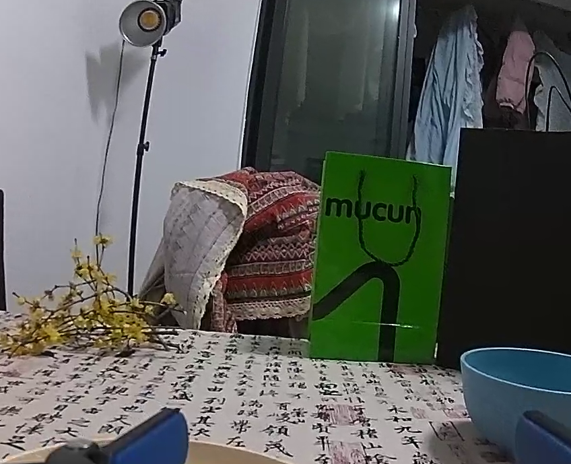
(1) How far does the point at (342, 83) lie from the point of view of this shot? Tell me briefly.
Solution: The point at (342, 83) sits about 2.22 m away.
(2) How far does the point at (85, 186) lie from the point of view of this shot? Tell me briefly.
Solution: The point at (85, 186) sits about 1.93 m away.
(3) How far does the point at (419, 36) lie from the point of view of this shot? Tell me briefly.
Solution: The point at (419, 36) sits about 2.78 m away.
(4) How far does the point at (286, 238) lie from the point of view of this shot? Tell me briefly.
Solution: The point at (286, 238) sits about 1.24 m away.
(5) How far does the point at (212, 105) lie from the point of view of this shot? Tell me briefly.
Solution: The point at (212, 105) sits about 2.08 m away.
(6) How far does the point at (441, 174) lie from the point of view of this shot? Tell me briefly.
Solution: The point at (441, 174) sits about 0.65 m away.
